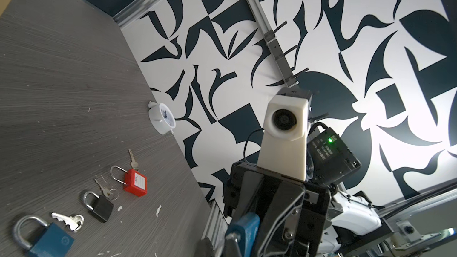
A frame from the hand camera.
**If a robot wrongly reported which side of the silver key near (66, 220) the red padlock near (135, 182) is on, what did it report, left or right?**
left

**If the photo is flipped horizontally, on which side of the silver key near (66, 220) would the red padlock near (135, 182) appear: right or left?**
left

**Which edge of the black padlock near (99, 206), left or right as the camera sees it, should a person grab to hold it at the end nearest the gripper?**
right

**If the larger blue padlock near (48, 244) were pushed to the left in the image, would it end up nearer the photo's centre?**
no

